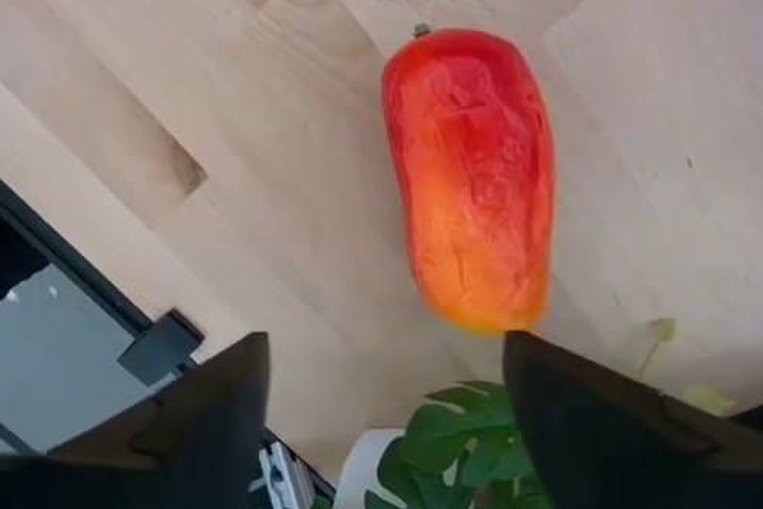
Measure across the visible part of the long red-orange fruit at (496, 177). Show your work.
Actual span: about 5.0 cm
Endpoints: (401, 194), (553, 167)
Apparent span = sqrt((553 - 401)^2 + (194 - 167)^2) = 154 px
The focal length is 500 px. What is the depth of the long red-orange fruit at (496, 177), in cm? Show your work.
Distance from the camera = focal length * actual span / apparent span = 500 * 5.0 / 154 = 16.2 cm
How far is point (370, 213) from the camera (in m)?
0.226
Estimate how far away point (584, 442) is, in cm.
7.6
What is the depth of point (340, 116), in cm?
20.8
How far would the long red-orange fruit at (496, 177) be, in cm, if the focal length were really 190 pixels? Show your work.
Distance from the camera = focal length * actual span / apparent span = 190 * 5.0 / 154 = 6.2 cm
